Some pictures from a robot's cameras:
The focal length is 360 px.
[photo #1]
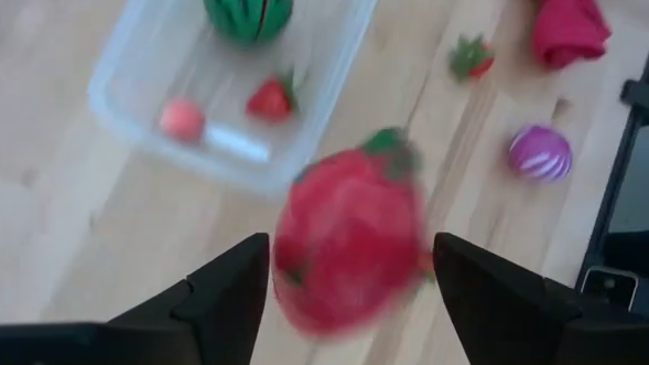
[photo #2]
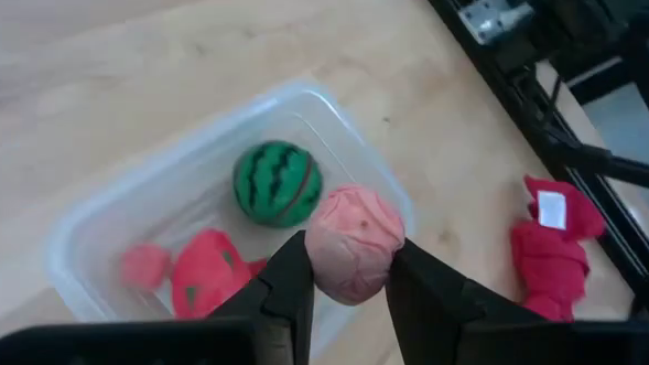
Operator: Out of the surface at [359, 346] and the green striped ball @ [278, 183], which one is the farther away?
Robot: The surface at [359, 346]
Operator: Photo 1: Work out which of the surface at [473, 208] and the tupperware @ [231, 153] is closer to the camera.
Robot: The tupperware @ [231, 153]
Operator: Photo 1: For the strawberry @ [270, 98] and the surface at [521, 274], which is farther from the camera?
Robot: The strawberry @ [270, 98]
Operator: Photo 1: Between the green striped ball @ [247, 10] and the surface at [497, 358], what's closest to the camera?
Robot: The surface at [497, 358]
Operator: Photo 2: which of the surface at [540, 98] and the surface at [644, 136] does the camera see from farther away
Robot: The surface at [644, 136]
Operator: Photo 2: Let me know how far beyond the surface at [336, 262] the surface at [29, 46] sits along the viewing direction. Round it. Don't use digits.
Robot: Fifteen centimetres
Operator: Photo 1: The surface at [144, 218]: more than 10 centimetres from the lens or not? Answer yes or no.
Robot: Yes
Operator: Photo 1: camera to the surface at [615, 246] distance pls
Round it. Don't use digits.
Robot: Thirty-seven centimetres
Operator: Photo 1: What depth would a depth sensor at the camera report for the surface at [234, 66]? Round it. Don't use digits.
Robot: Twenty-eight centimetres
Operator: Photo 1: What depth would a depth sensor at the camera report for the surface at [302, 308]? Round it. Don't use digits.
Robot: Eleven centimetres
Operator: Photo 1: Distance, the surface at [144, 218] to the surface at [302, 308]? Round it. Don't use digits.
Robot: Twenty centimetres
